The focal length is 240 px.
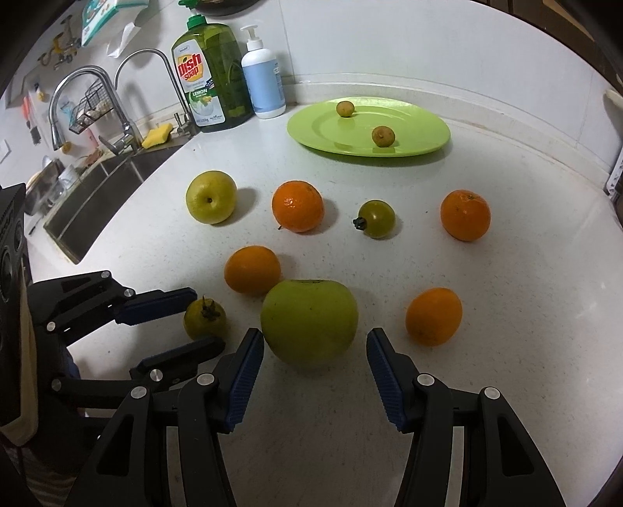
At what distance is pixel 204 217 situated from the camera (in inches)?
7.49

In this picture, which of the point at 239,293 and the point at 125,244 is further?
the point at 125,244

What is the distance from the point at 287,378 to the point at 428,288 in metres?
0.107

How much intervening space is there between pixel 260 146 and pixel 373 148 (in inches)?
6.10

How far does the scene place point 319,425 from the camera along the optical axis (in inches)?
4.38

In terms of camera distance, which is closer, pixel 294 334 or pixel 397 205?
pixel 294 334

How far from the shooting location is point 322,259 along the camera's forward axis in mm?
173

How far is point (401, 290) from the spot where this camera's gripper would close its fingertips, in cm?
6.4

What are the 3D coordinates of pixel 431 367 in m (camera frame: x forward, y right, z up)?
(0.121, 0.068, -0.058)

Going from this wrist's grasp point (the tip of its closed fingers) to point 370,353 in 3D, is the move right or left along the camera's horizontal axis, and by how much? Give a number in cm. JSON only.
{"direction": "right", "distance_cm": 2.5}

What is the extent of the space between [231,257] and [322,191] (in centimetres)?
11.2

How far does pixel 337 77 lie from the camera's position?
1.093ft

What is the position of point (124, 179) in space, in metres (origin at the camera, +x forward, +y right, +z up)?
(0.386, -0.427, 0.199)

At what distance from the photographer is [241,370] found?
0.273ft

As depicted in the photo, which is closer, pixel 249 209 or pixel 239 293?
pixel 239 293

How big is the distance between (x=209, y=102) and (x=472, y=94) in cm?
45.3

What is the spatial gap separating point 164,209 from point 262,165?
0.432ft

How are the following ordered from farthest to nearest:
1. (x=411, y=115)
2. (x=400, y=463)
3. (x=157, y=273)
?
1. (x=411, y=115)
2. (x=157, y=273)
3. (x=400, y=463)

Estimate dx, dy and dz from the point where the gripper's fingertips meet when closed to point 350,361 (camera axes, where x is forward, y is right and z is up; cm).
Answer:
(0.1, 2.0, -1.7)

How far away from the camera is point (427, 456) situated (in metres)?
0.042

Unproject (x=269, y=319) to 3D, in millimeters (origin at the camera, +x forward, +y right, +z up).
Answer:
(110, -21, -24)

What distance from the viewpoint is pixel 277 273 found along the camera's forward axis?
152 millimetres

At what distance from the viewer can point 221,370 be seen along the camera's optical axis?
8.3 centimetres

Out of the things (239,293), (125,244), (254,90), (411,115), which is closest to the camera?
(239,293)

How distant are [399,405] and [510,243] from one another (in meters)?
0.184

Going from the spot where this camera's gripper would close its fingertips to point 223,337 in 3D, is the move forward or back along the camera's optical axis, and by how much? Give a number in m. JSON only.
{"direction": "forward", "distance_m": 0.018}

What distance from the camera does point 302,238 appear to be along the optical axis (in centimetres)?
18.7
